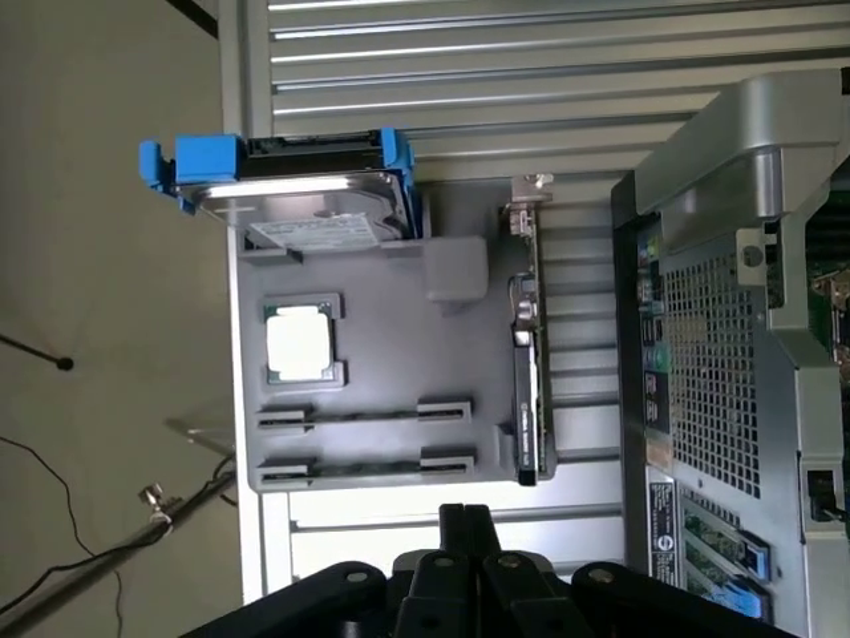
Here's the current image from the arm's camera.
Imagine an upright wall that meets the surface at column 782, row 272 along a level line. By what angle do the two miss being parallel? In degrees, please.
85
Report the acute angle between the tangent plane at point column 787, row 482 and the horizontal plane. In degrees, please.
89
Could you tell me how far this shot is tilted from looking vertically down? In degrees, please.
3
